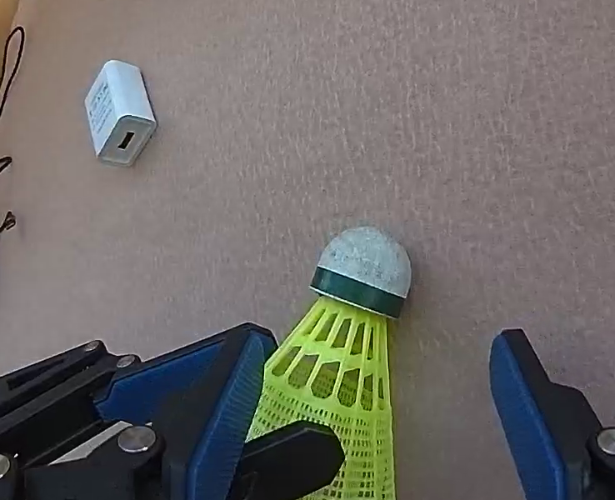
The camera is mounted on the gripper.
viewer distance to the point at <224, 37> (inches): 8.5
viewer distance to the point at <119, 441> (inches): 3.2
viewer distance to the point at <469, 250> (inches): 5.3
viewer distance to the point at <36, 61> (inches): 16.9
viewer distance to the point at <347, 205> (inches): 6.5
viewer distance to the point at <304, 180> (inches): 7.0
